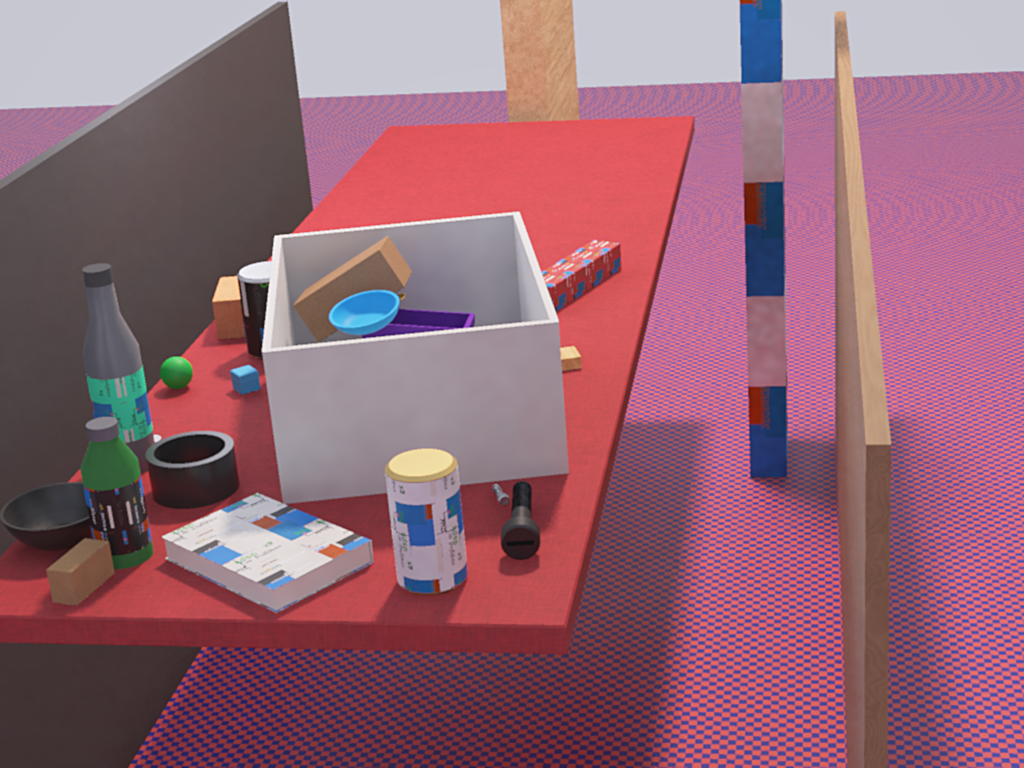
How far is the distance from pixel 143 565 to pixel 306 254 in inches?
21.44

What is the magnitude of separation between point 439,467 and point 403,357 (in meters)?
0.218

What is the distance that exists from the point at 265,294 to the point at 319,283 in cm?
13.0

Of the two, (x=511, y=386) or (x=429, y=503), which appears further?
(x=511, y=386)

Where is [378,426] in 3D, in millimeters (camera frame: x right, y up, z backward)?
(-137, -44, -1755)

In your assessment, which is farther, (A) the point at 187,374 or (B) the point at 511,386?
(A) the point at 187,374

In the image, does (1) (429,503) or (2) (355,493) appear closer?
(1) (429,503)

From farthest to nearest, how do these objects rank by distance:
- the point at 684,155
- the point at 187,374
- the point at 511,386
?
the point at 684,155
the point at 187,374
the point at 511,386

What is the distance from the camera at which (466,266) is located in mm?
2112

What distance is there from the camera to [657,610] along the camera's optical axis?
2771 millimetres

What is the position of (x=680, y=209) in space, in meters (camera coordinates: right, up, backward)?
(0.476, 0.493, -4.825)

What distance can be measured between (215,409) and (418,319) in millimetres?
264

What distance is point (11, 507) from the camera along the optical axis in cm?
173.8

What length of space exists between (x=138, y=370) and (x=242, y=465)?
0.153 m

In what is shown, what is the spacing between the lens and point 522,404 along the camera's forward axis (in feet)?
5.780

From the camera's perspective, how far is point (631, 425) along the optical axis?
3462mm

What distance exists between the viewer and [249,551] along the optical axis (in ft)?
5.348

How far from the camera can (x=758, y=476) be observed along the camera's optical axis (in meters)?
3.191

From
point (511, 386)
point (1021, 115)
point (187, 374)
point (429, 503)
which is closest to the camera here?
point (429, 503)

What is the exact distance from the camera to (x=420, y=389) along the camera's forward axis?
174.5 centimetres

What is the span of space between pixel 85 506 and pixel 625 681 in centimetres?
107.1

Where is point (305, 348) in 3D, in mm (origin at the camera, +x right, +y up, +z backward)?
(-207, 36, -1716)

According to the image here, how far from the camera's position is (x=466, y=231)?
2.096 m
